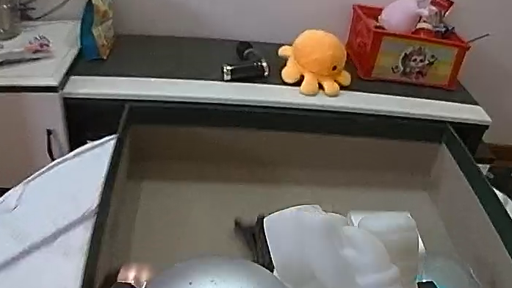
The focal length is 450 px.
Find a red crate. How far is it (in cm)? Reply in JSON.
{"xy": [406, 48], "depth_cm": 122.9}
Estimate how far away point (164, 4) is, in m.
1.284
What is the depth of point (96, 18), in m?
1.101
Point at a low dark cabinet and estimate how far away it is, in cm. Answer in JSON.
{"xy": [164, 55], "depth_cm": 123.0}
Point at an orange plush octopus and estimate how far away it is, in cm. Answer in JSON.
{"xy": [314, 62], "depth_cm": 114.2}
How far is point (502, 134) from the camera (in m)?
1.754
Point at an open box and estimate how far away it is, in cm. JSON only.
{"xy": [472, 202], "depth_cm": 34.0}
